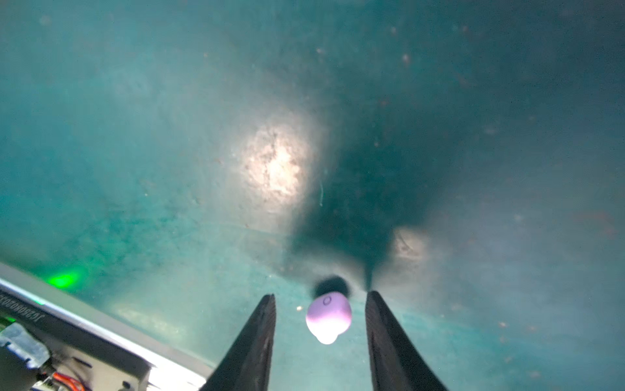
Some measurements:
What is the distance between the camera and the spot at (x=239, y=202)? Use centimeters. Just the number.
9.5
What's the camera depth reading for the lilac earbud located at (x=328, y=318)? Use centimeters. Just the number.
9.5
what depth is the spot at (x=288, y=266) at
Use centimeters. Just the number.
10.4
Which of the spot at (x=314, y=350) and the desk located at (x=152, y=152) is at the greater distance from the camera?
spot at (x=314, y=350)
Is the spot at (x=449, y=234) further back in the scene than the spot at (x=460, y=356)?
no
